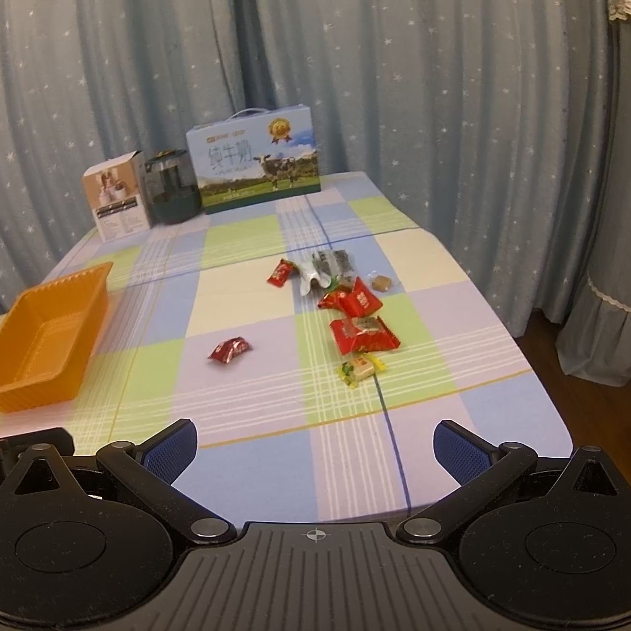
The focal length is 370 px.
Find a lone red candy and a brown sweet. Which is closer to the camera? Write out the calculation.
Lone red candy: at (229, 350), depth ≈ 40.8 cm
Brown sweet: at (382, 283), depth ≈ 47.8 cm
Depths: 40.8 < 47.8
Closer to the camera: lone red candy
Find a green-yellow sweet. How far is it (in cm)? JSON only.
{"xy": [360, 369], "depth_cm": 36.7}
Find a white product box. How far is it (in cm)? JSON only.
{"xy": [118, 199], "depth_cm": 72.2}
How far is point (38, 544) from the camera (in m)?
0.042
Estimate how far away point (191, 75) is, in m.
0.692
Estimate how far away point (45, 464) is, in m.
0.068
